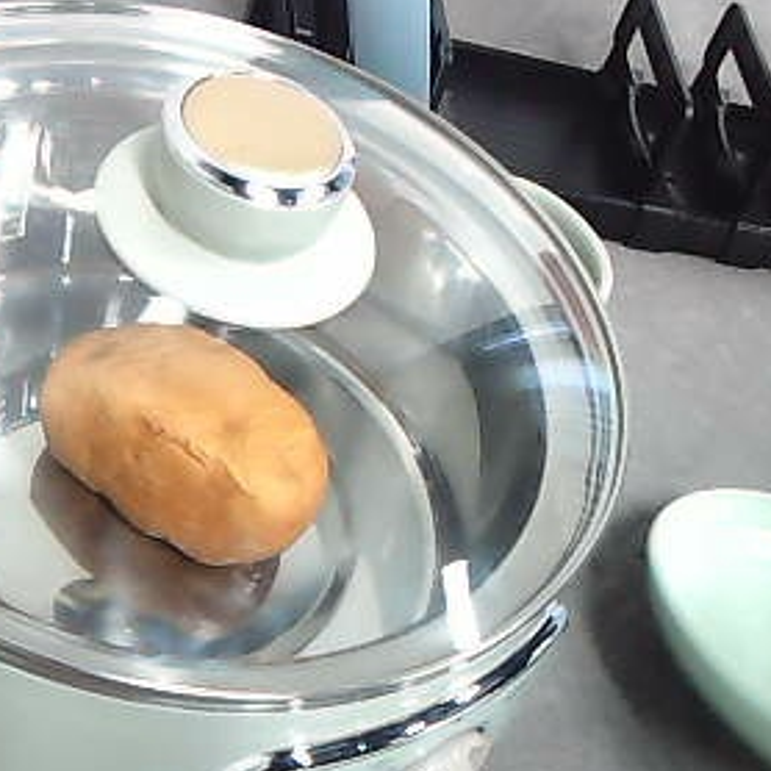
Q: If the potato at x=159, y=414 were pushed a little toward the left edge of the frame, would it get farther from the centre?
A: yes
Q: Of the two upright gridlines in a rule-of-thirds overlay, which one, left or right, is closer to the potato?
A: left
